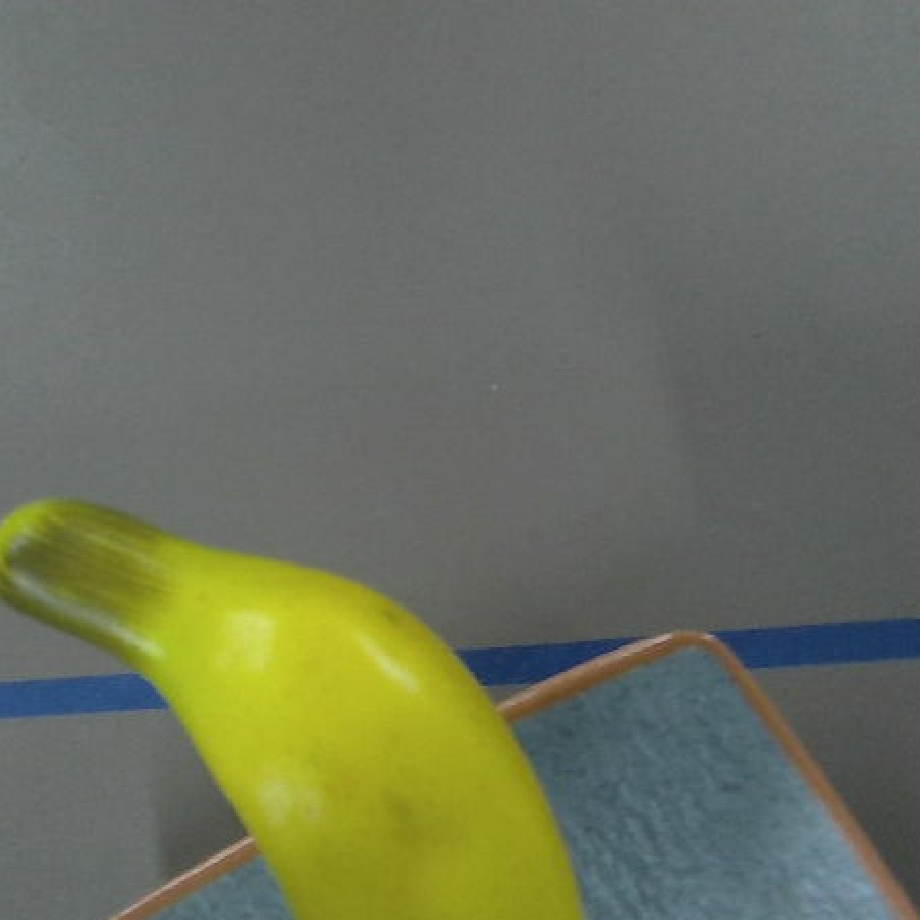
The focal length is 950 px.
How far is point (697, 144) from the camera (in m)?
0.265
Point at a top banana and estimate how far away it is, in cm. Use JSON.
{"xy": [378, 777], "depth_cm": 13.6}
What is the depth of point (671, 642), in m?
0.185
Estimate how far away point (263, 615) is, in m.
0.152
